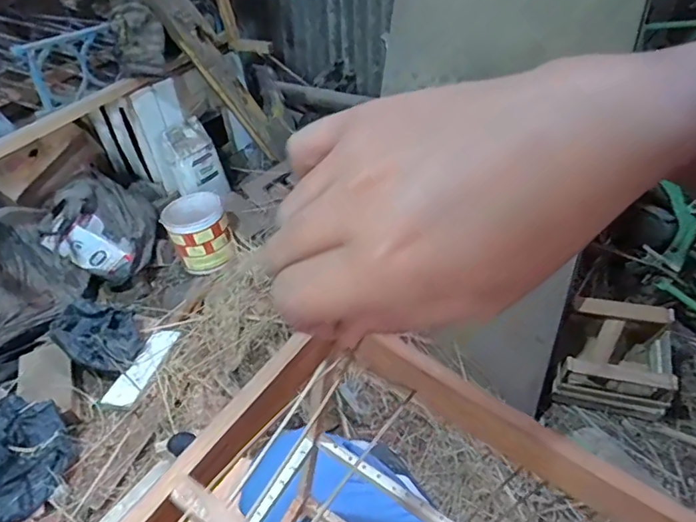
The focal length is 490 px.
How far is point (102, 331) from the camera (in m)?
1.194
